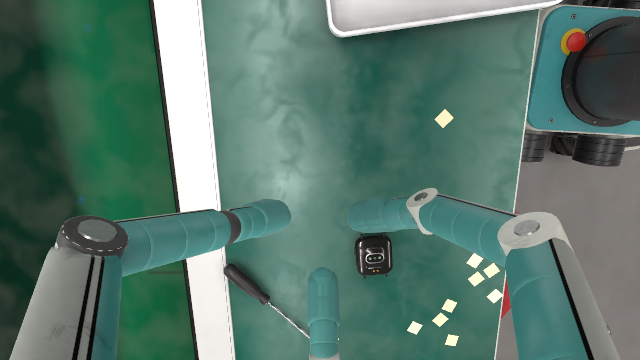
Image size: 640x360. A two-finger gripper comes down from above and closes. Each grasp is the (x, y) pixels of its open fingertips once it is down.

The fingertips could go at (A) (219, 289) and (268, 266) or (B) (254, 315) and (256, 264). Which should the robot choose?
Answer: A

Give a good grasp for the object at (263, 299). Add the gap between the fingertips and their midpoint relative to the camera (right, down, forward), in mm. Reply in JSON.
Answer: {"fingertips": [[230, 294], [263, 268]], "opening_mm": 48, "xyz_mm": [-78, 108, 385]}

